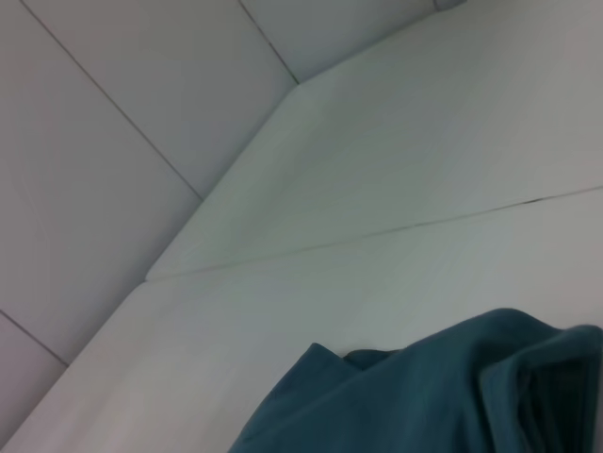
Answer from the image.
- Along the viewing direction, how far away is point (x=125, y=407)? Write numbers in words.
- Sixty-eight centimetres.
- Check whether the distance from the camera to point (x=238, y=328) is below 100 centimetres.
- Yes.
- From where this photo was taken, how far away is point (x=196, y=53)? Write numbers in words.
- One hundred sixteen centimetres.
